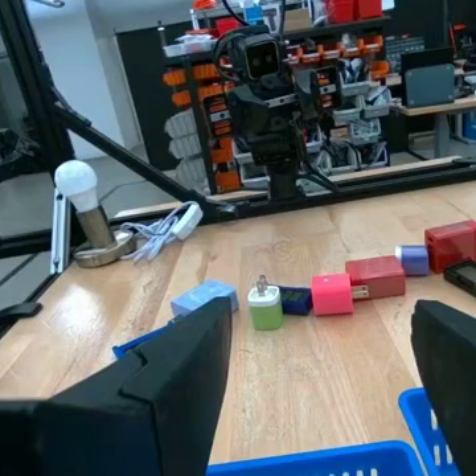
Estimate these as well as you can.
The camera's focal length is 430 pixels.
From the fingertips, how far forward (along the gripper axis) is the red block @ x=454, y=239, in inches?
13.0 inches
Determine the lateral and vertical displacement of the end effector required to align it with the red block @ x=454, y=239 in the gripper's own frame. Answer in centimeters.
right: 17.6 centimeters, down: 10.3 centimeters
